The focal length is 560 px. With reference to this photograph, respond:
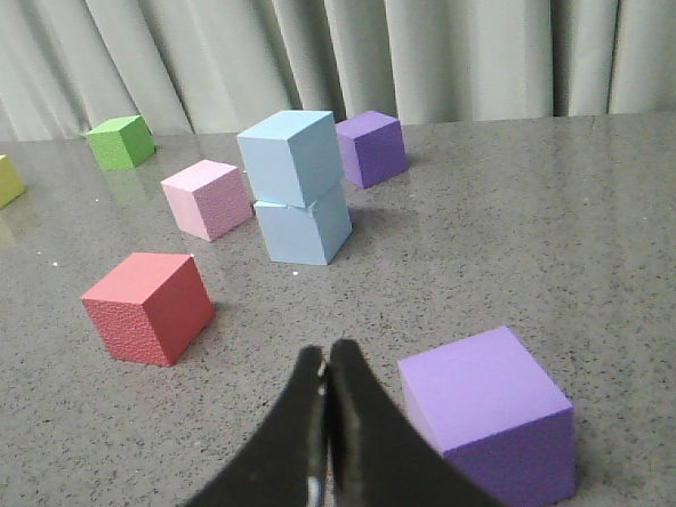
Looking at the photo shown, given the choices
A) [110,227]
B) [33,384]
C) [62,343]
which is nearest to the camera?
[33,384]

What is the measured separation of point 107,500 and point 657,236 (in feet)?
1.385

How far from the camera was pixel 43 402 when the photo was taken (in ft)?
1.385

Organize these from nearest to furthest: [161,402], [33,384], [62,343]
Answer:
[161,402] → [33,384] → [62,343]

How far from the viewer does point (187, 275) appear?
0.437 m

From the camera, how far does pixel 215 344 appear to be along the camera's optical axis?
438 millimetres

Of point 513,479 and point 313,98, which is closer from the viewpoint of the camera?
point 513,479

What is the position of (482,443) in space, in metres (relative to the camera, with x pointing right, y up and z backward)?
(0.062, -0.081, -0.248)

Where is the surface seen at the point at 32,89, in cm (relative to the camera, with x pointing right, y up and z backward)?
(-56.0, 30.0, -101.6)

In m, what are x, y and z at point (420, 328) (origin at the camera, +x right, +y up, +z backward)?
(0.059, -0.053, -0.405)

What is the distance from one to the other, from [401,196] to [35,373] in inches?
14.43

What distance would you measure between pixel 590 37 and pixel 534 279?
1.129 feet

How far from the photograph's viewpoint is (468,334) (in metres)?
0.391

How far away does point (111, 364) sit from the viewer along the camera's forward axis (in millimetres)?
444

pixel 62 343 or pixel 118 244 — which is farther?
pixel 118 244

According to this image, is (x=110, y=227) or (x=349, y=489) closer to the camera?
(x=349, y=489)

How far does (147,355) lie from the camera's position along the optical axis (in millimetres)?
429

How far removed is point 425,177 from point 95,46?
0.622m

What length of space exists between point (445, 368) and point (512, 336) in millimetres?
40

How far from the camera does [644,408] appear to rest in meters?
0.315

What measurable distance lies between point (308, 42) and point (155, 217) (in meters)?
0.328

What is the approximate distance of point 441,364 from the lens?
0.942 ft

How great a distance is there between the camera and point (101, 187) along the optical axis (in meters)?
0.783
